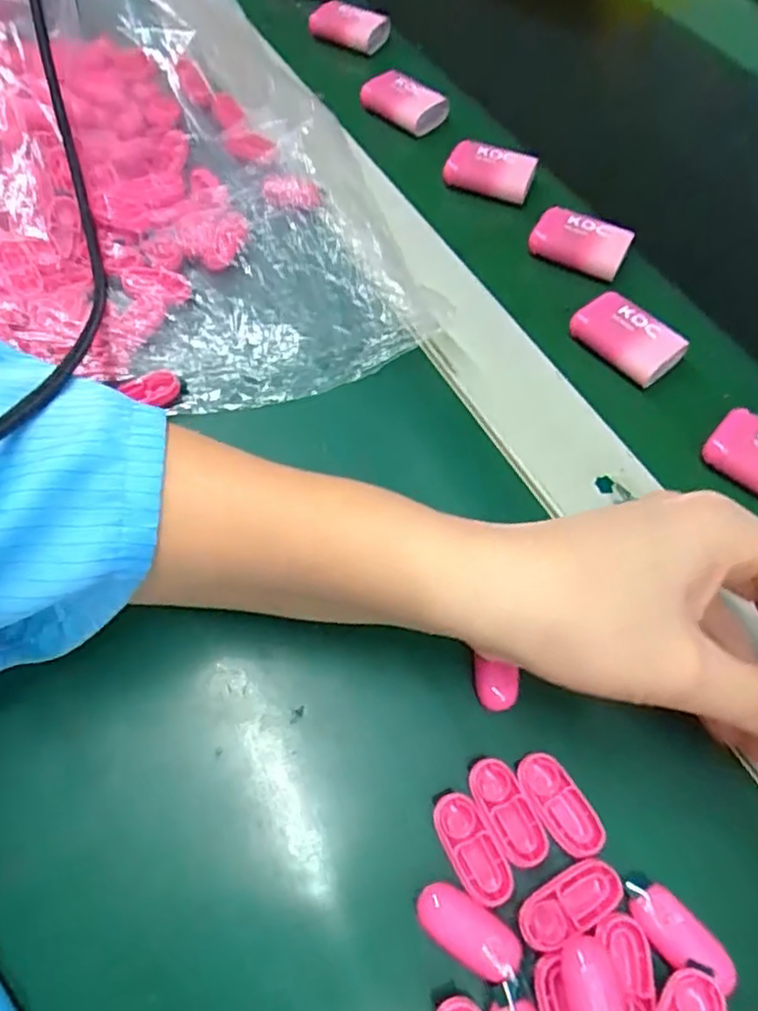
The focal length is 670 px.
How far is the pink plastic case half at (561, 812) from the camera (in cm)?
22.4
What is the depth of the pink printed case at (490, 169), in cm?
40.3
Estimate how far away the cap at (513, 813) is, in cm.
22.0
